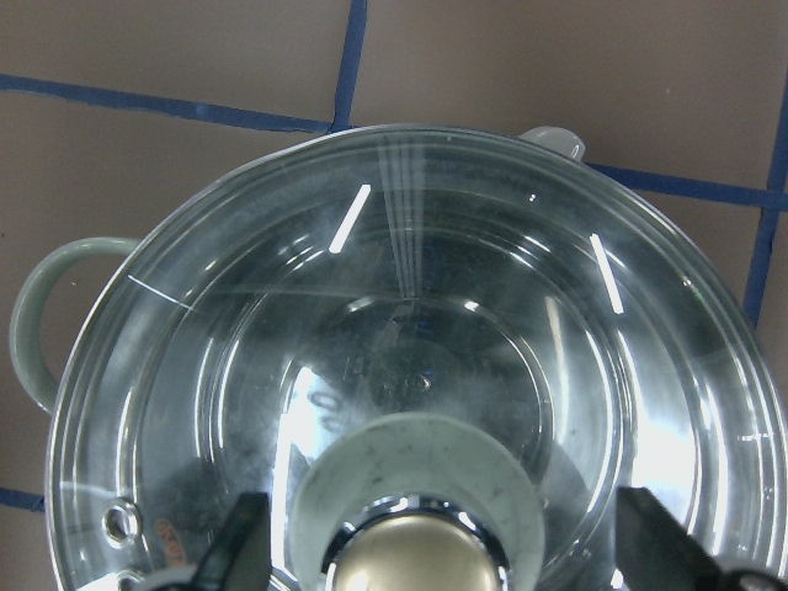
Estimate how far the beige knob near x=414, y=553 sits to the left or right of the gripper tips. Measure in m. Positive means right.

-0.008

